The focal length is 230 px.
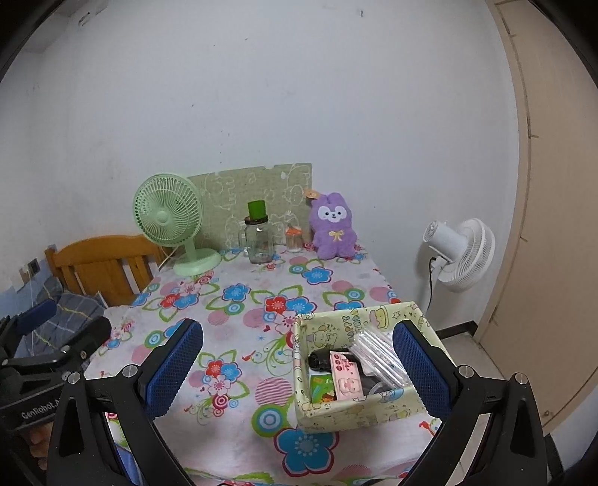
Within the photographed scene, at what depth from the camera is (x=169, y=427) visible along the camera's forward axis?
0.774ft

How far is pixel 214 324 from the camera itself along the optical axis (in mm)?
461

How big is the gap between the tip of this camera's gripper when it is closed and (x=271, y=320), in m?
0.36

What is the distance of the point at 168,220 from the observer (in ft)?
1.77

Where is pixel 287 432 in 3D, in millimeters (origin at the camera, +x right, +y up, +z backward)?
(-14, -240, -247)

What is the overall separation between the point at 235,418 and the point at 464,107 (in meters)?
1.20

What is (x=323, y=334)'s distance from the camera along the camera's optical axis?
341mm

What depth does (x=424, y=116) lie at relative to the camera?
2.104 ft

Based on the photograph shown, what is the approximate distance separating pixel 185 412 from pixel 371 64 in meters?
1.05

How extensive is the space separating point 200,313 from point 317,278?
1.017ft

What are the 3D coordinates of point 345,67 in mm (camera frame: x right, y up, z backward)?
(163, 635, -570)

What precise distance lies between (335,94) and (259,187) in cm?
41.4

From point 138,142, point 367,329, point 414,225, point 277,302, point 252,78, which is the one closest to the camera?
point 367,329

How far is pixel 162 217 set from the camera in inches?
20.89

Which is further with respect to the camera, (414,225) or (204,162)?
(414,225)

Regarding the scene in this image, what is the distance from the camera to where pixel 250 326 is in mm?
453

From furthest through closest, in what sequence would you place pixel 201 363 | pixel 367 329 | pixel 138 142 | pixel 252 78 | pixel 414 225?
pixel 414 225 → pixel 138 142 → pixel 252 78 → pixel 201 363 → pixel 367 329

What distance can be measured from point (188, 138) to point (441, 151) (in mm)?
934

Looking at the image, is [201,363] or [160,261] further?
[160,261]

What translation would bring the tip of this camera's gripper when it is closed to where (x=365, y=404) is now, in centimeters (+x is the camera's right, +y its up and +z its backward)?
(7.0, -11.9, -6.9)

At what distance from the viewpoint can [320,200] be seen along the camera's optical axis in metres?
0.74

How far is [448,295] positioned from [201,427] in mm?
1209

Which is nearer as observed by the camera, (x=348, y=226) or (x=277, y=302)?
(x=277, y=302)

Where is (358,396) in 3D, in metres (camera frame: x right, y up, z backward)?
(0.080, -0.185, -0.256)

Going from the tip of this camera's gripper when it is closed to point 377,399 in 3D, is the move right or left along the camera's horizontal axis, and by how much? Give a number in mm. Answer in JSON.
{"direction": "right", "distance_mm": 83}

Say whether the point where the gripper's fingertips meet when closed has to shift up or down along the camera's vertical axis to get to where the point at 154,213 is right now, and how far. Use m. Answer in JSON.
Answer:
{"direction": "up", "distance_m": 0.151}

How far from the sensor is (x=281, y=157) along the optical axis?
70.8cm
